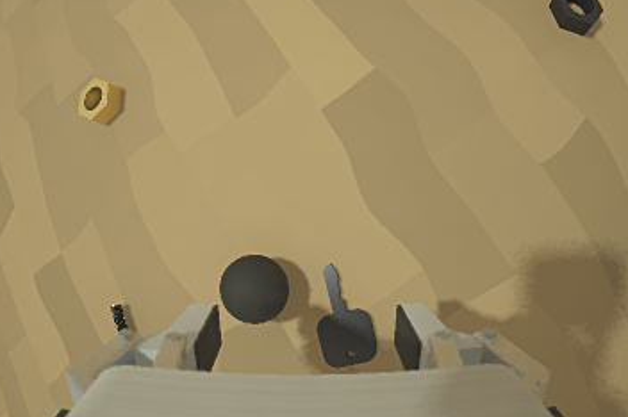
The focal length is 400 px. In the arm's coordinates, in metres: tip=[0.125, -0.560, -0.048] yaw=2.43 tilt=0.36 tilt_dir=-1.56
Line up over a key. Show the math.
Key: at (345, 328)
Going straight down, the gripper lands at: (333, 306)
Offset right in the picture ≈ 0.006 m
Offset up in the picture ≈ -0.011 m
Picture right, in the arm's axes = (cos(yaw), sin(yaw)) = (cos(2.43), sin(2.43)) = (-0.757, 0.653)
Picture up, in the arm's axes = (-sin(yaw), cos(yaw)) = (-0.653, -0.757)
Move = offset right * picture right + offset up * picture up = 0.006 * (-0.757, 0.653) + (-0.011) * (-0.653, -0.757) = (0.003, 0.012) m
New position = tip + move = (0.125, -0.560) + (0.003, 0.012) = (0.128, -0.548) m
Length of the move = sqrt(0.003^2 + 0.012^2) = 0.012 m
Already lined up (within 0.02 m)? 0.012 < 0.02, so yes
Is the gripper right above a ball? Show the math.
Ball: at (254, 289)
Going straight down, the gripper lands at: (333, 306)
Offset right in the picture ≈ -0.029 m
Offset up in the picture ≈ 0.009 m
Picture right, in the arm's axes = (cos(yaw), sin(yaw)) = (cos(2.43), sin(2.43)) = (-0.757, 0.653)
Picture up, in the arm's axes = (-sin(yaw), cos(yaw)) = (-0.653, -0.757)
Move = offset right * picture right + offset up * picture up = -0.029 * (-0.757, 0.653) + 0.009 * (-0.653, -0.757) = (0.016, -0.026) m
New position = tip + move = (0.125, -0.560) + (0.016, -0.026) = (0.141, -0.586) m
Length of the move = sqrt(0.016^2 + (-0.026)^2) = 0.031 m
Lined up (within 0.02 m)? 0.031 >= 0.02, so no
